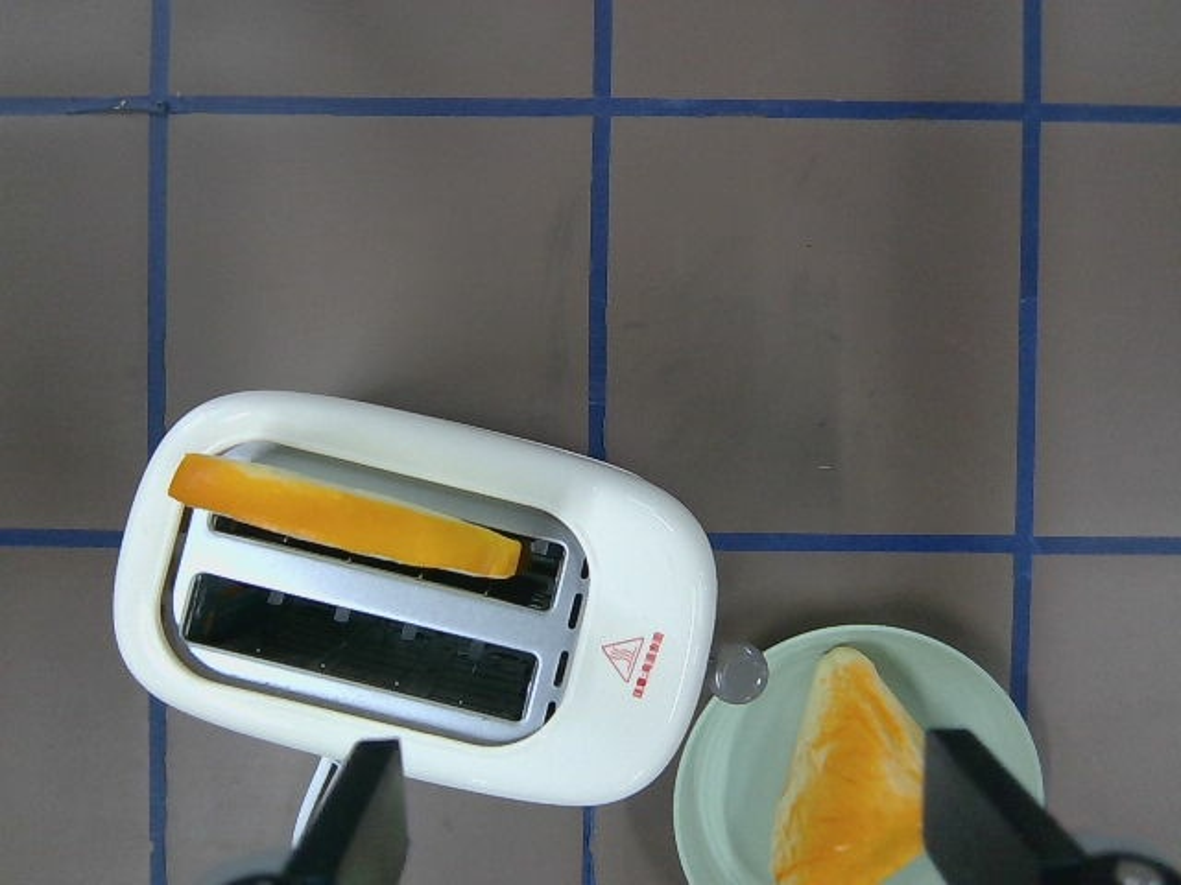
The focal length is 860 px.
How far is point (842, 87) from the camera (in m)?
0.472
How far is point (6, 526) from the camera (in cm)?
48.2
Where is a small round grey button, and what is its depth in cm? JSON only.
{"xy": [737, 673], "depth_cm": 33.5}
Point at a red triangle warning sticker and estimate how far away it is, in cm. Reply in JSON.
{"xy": [628, 653], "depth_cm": 31.3}
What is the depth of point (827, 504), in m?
0.479
